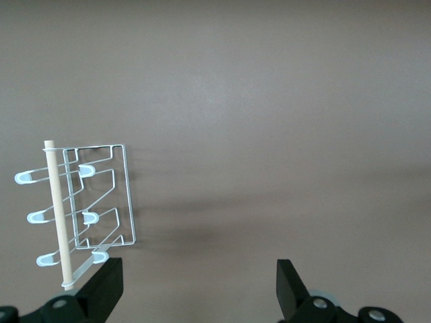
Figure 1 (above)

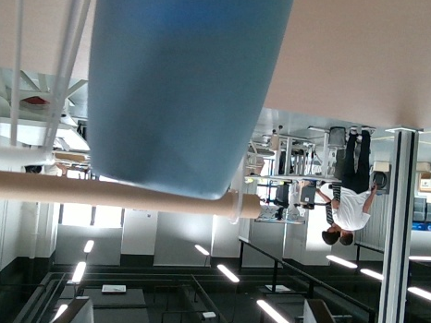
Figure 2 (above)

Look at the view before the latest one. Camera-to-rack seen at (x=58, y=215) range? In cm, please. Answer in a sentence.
The depth is 41.3 cm.
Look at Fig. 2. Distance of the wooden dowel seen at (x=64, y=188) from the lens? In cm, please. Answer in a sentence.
Its depth is about 17.0 cm.
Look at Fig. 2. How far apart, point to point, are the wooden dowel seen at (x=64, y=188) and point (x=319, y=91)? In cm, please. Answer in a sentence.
That's roughly 47.4 cm.
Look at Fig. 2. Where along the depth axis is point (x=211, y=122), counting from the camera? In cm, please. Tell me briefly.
Approximately 14.4 cm.
